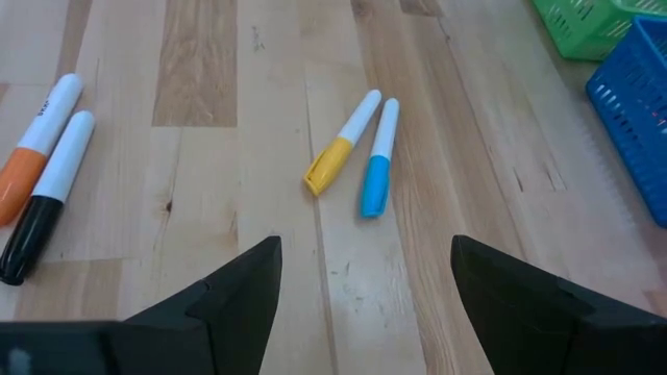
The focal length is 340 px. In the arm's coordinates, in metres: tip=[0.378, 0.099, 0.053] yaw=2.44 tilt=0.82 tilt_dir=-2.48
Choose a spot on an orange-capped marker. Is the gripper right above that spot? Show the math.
Orange-capped marker: pixel (30, 146)
Going straight down, the gripper lands at: (326, 284)
Error right in the picture ≈ -0.146 m
Error up in the picture ≈ 0.057 m
Picture right, in the arm's axes = (cos(yaw), sin(yaw)) = (cos(2.44), sin(2.44)) = (-0.764, 0.645)
Picture up, in the arm's axes = (-sin(yaw), cos(yaw)) = (-0.645, -0.764)
Move = error right × picture right + error up × picture up = -0.146 × (-0.764, 0.645) + 0.057 × (-0.645, -0.764) = (0.075, -0.138) m
Goal = tip + move = (0.378, 0.099) + (0.075, -0.138) = (0.453, -0.039) m
Distance to move = √(0.075² + (-0.138)²) = 0.157 m
Lined up (within 0.02 m)? 0.157 ≥ 0.02, so no
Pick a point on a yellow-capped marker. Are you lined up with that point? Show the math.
Yellow-capped marker: pixel (339, 146)
Going straight down, the gripper lands at: (326, 284)
Error right in the picture ≈ 0.004 m
Error up in the picture ≈ 0.076 m
Picture right, in the arm's axes = (cos(yaw), sin(yaw)) = (cos(2.44), sin(2.44)) = (-0.764, 0.645)
Picture up, in the arm's axes = (-sin(yaw), cos(yaw)) = (-0.645, -0.764)
Move = error right × picture right + error up × picture up = 0.004 × (-0.764, 0.645) + 0.076 × (-0.645, -0.764) = (-0.052, -0.055) m
Goal = tip + move = (0.378, 0.099) + (-0.052, -0.055) = (0.326, 0.044) m
Distance to move = √((-0.052)² + (-0.055)²) = 0.076 m
Lined up (within 0.02 m)? 0.076 ≥ 0.02, so no
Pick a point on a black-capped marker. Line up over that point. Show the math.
Black-capped marker: pixel (47, 198)
Going straight down, the gripper lands at: (326, 284)
Error right in the picture ≈ -0.131 m
Error up in the picture ≈ 0.032 m
Picture right, in the arm's axes = (cos(yaw), sin(yaw)) = (cos(2.44), sin(2.44)) = (-0.764, 0.645)
Picture up, in the arm's axes = (-sin(yaw), cos(yaw)) = (-0.645, -0.764)
Move = error right × picture right + error up × picture up = -0.131 × (-0.764, 0.645) + 0.032 × (-0.645, -0.764) = (0.079, -0.109) m
Goal = tip + move = (0.378, 0.099) + (0.079, -0.109) = (0.457, -0.010) m
Distance to move = √(0.079² + (-0.109)²) = 0.135 m
Lined up before the move (within 0.02 m)? 0.135 ≥ 0.02, so no
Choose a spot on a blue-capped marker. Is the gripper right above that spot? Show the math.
Blue-capped marker: pixel (379, 161)
Going straight down, the gripper lands at: (326, 284)
Error right in the picture ≈ 0.028 m
Error up in the picture ≈ 0.068 m
Picture right, in the arm's axes = (cos(yaw), sin(yaw)) = (cos(2.44), sin(2.44)) = (-0.764, 0.645)
Picture up, in the arm's axes = (-sin(yaw), cos(yaw)) = (-0.645, -0.764)
Move = error right × picture right + error up × picture up = 0.028 × (-0.764, 0.645) + 0.068 × (-0.645, -0.764) = (-0.065, -0.034) m
Goal = tip + move = (0.378, 0.099) + (-0.065, -0.034) = (0.313, 0.065) m
Distance to move = √((-0.065)² + (-0.034)²) = 0.073 m
Lined up (within 0.02 m)? 0.073 ≥ 0.02, so no
